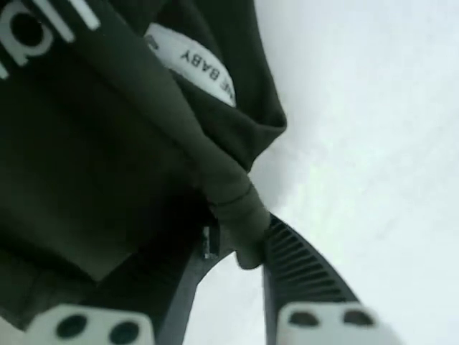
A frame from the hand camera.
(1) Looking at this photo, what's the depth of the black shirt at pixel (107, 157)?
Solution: 4.4 in.
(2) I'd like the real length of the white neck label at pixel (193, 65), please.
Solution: 1.1 in.
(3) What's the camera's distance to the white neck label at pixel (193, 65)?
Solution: 3.6 in.
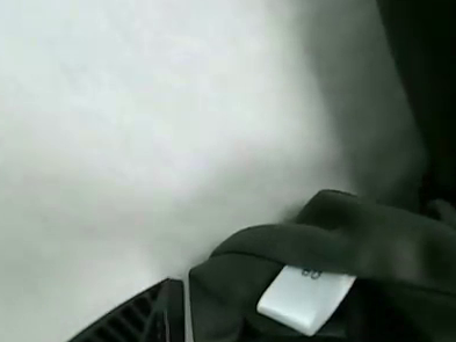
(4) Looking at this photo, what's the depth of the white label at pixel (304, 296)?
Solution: 4.6 in.
